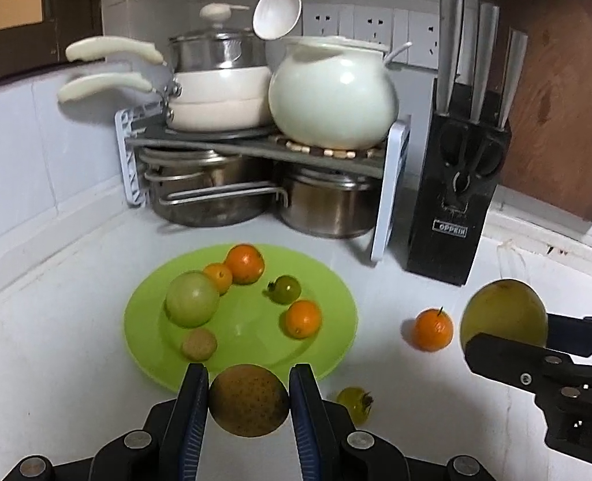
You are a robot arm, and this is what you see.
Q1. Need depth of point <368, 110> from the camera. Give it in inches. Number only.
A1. 14.3

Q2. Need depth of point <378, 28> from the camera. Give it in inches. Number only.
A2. 18.6

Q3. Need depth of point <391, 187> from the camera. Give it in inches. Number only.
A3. 14.6

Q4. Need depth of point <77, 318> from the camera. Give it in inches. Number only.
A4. 12.6

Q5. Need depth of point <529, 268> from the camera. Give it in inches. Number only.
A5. 18.5

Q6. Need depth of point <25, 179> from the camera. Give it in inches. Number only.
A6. 14.5

